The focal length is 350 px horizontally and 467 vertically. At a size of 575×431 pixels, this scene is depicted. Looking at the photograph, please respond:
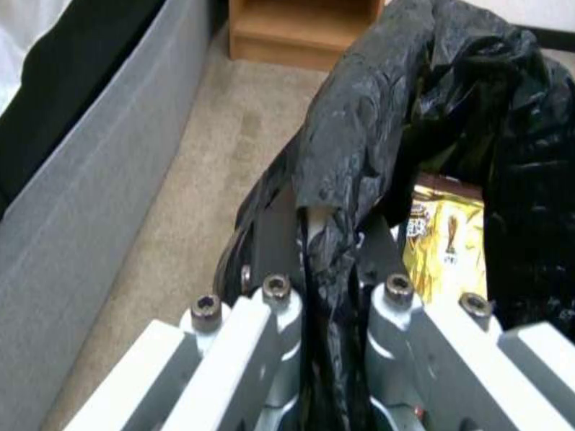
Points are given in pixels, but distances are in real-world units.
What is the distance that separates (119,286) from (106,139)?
6.99 inches

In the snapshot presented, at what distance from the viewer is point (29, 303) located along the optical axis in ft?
1.212

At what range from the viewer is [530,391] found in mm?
64

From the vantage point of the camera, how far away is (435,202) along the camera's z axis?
0.740 feet

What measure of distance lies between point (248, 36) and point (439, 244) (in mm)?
833

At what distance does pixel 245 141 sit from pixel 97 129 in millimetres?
350

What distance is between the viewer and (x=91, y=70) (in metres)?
0.480

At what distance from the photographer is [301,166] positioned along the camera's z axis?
0.374 ft

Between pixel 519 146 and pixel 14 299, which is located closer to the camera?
pixel 519 146

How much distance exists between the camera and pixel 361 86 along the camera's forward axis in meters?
0.123

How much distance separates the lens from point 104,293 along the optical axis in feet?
1.696

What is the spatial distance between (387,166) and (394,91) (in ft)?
0.075

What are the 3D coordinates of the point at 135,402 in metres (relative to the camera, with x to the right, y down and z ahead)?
(-0.029, 0.027, 0.067)

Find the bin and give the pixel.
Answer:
(550, 200)

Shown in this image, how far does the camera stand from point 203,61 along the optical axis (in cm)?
92.2

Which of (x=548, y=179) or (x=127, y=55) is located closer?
(x=548, y=179)

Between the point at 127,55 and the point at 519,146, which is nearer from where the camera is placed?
the point at 519,146

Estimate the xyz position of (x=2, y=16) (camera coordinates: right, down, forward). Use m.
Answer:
(-0.207, -0.108, 0.250)
